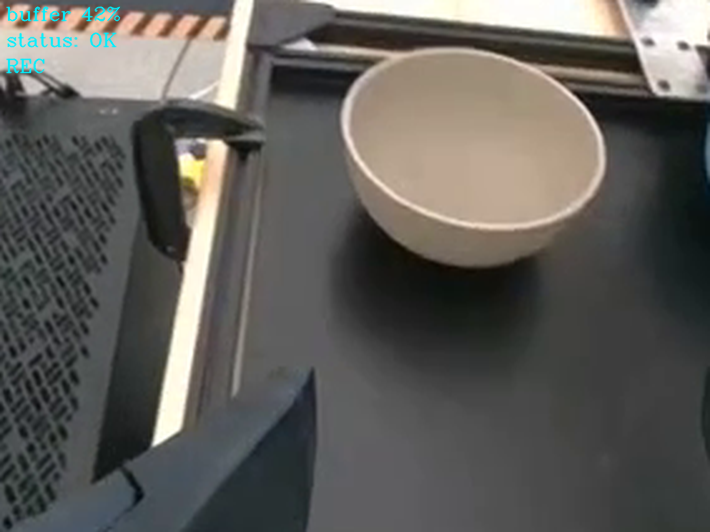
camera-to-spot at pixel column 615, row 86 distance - 23 in
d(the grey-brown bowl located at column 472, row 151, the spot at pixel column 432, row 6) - 8 in
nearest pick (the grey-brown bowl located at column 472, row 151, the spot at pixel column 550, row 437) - The spot at pixel column 550, row 437
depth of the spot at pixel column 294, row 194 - 20 in
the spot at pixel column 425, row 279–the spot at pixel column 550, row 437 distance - 5 in
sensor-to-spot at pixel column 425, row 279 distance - 19 in
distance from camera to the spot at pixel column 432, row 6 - 25 in
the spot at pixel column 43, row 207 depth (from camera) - 34 in
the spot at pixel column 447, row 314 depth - 18 in
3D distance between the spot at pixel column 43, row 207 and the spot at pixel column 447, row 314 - 21 in
